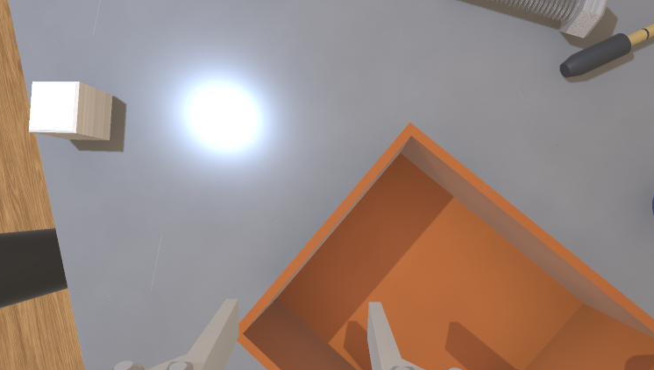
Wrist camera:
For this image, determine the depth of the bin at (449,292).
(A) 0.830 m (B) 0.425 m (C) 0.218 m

C

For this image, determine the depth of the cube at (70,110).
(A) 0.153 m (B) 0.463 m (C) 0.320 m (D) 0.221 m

D

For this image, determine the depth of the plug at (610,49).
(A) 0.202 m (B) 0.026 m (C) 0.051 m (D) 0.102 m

A

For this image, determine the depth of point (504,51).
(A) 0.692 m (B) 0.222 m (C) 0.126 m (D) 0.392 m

B

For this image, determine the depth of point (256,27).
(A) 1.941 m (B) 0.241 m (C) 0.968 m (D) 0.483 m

B

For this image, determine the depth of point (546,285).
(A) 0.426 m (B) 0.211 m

B

